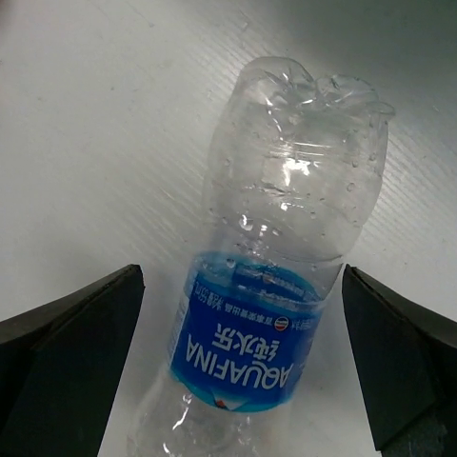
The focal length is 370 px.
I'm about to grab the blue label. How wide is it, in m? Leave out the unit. 0.050
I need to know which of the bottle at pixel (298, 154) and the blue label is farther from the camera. bottle
